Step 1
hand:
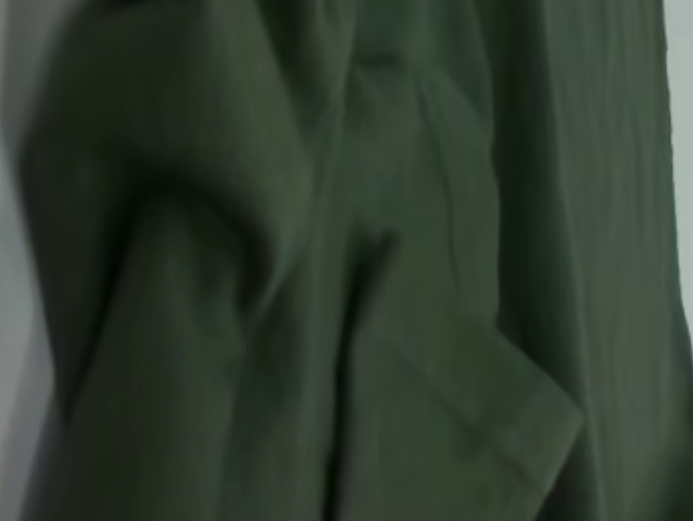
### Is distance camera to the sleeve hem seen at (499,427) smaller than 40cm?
Yes.

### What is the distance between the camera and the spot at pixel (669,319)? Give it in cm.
The spot at pixel (669,319) sits 51.6cm from the camera.

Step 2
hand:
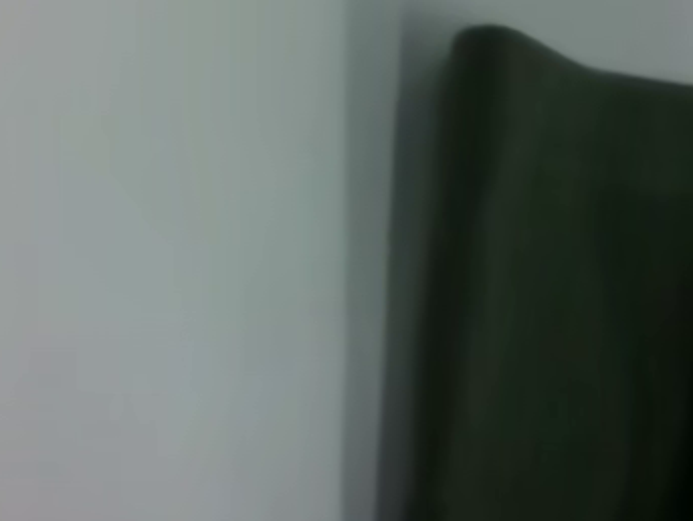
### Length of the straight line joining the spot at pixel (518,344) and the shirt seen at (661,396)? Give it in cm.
The segment joining the spot at pixel (518,344) and the shirt seen at (661,396) has a length of 3.7cm.

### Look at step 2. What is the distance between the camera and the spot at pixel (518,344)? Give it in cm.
The camera sees the spot at pixel (518,344) at a depth of 20.4cm.

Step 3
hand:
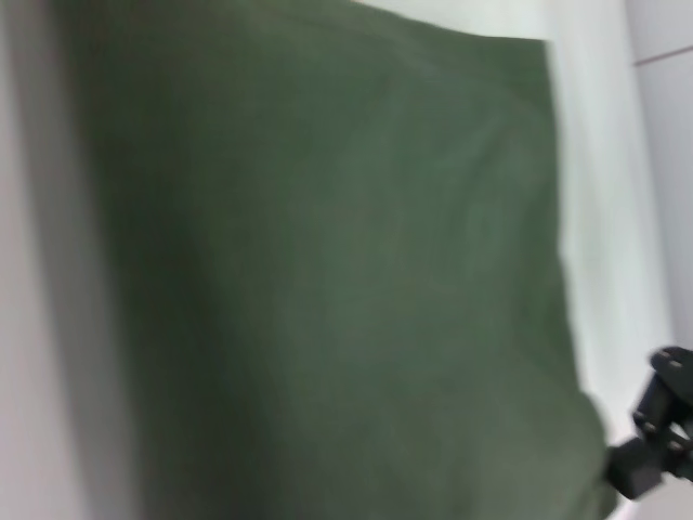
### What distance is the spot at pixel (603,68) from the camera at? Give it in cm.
From the look of it, the spot at pixel (603,68) is 61.0cm from the camera.

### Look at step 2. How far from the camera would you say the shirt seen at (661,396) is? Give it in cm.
The distance from the camera to the shirt seen at (661,396) is 22.5cm.

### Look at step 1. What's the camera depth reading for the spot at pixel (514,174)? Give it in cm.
The distance from the camera to the spot at pixel (514,174) is 32.0cm.

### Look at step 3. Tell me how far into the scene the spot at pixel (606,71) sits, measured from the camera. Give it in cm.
The camera sees the spot at pixel (606,71) at a depth of 62.3cm.

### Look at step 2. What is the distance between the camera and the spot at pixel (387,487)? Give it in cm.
Measured from the camera, the spot at pixel (387,487) is 18.9cm away.

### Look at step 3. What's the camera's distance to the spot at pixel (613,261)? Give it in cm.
The spot at pixel (613,261) sits 54.6cm from the camera.

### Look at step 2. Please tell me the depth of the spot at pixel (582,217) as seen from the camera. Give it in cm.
The spot at pixel (582,217) has a depth from the camera of 21.7cm.

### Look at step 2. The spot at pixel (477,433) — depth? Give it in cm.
The spot at pixel (477,433) sits 19.7cm from the camera.

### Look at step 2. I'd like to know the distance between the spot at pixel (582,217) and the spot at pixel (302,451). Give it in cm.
The segment joining the spot at pixel (582,217) and the spot at pixel (302,451) has a length of 7.0cm.

